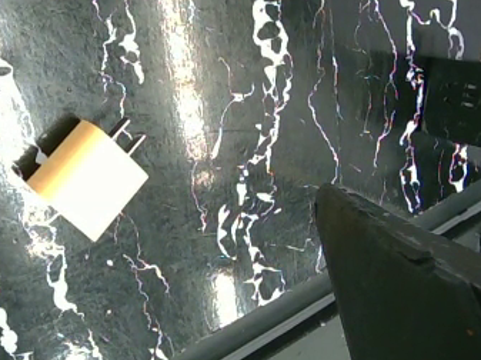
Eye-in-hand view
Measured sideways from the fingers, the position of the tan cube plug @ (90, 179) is 1.3in to the left.
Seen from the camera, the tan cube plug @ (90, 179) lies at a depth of 10.3in.
